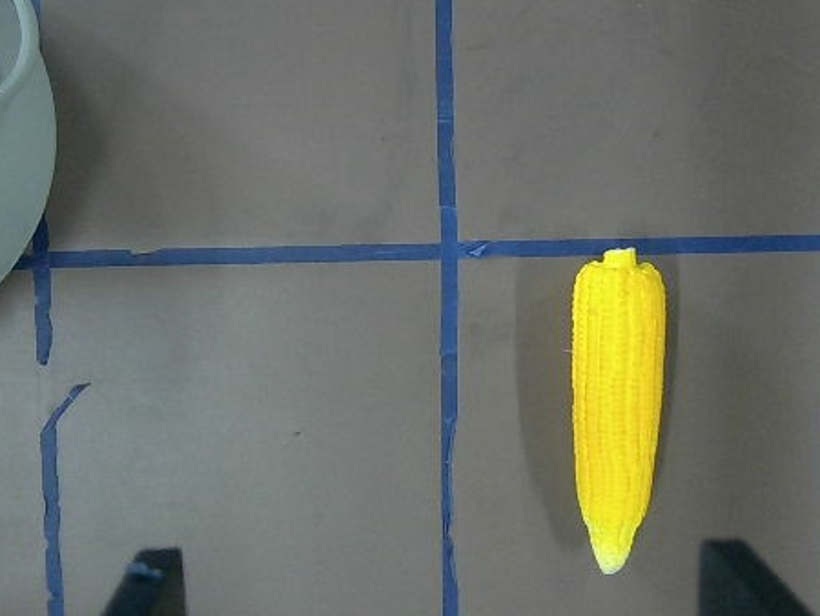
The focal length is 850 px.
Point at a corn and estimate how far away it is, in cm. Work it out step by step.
Position in the image: (618, 294)
Endpoints: (618, 250), (618, 569)
Size in pixels = 569 - 250 = 319 px
Physical size ≈ 18.4 cm
Distance from the camera = focal length * physical size / size in pixels = 850 * 18.4 / 319 = 49.0 cm
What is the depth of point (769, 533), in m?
0.512
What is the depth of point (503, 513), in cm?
51.2
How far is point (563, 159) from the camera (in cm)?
49.7
